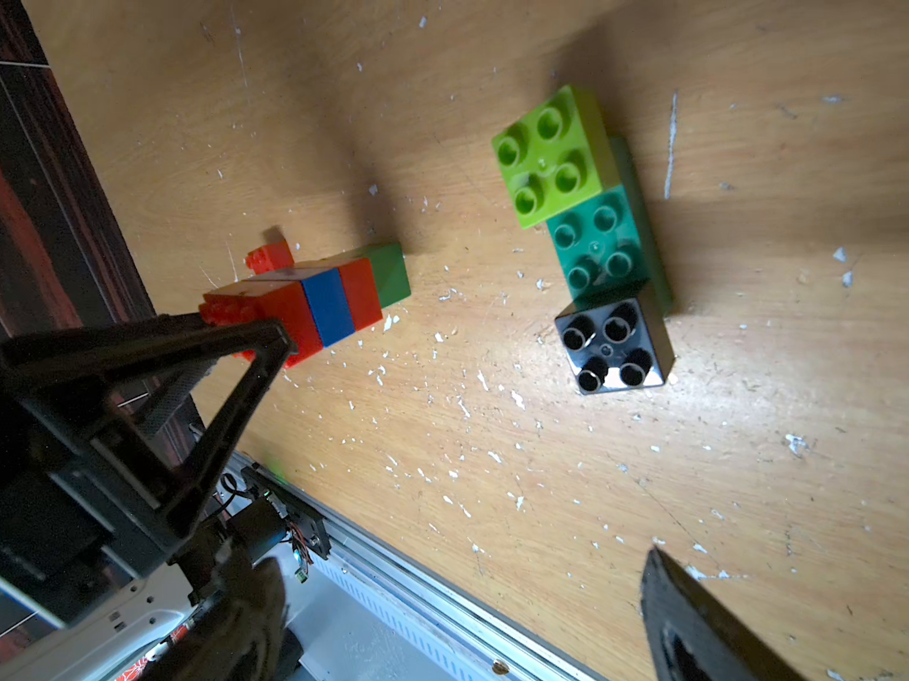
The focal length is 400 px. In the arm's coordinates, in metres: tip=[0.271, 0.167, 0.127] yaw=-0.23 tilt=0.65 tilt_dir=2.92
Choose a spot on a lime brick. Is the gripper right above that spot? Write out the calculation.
Lime brick: at (550, 150)
Spot straight below the gripper: (616, 367)
Offset right in the picture: about -0.024 m
Offset up in the picture: about 0.084 m
Picture right, in the arm's axes = (cos(yaw), sin(yaw)) = (cos(-0.23), sin(-0.23)) = (0.974, -0.228)
Picture up, in the arm's axes = (-sin(yaw), cos(yaw)) = (0.228, 0.974)
Move = offset right * picture right + offset up * picture up = -0.024 * (0.974, -0.228) + 0.084 * (0.228, 0.974) = (-0.004, 0.087) m
Target = tip + move = (0.271, 0.167) + (-0.004, 0.087) = (0.267, 0.254) m
Distance to move = sqrt((-0.004)^2 + 0.087^2) = 0.087 m
Lined up (within 0.02 m)? 0.087 >= 0.02, so no
